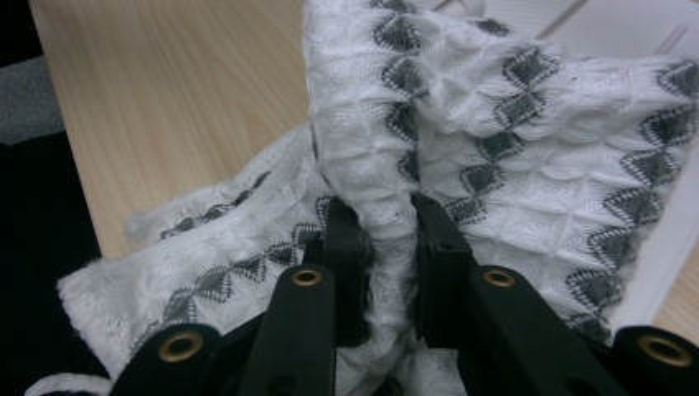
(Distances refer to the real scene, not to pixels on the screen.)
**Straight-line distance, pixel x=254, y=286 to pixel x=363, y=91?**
5.2 cm.

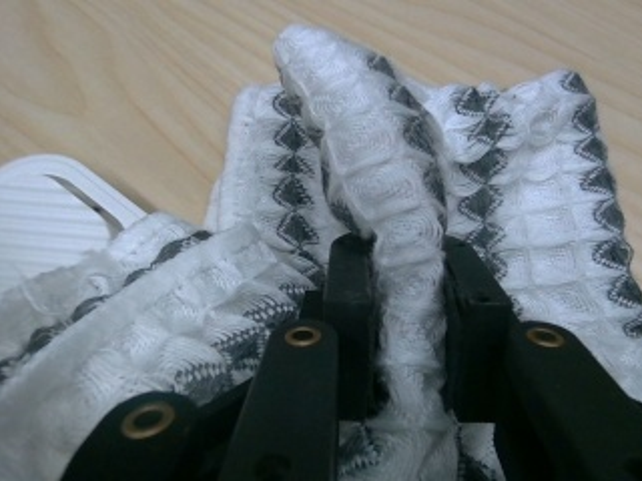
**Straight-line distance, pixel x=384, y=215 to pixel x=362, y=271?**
1.1 cm.

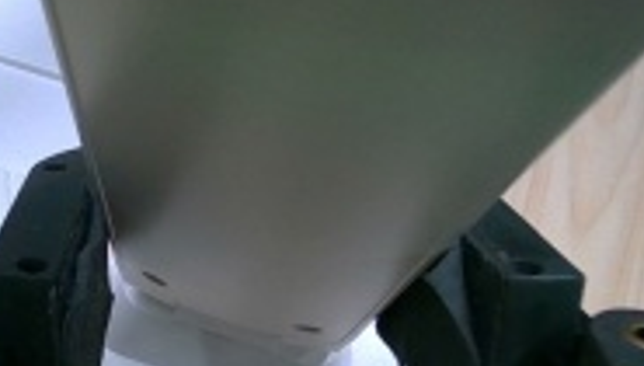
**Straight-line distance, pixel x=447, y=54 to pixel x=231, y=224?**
3.6 cm.

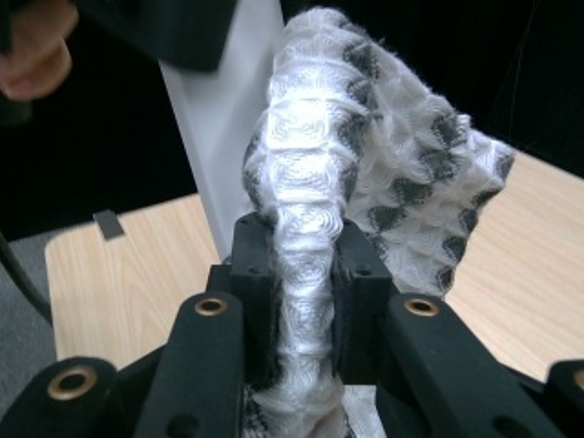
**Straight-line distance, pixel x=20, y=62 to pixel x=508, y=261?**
40.5 cm.

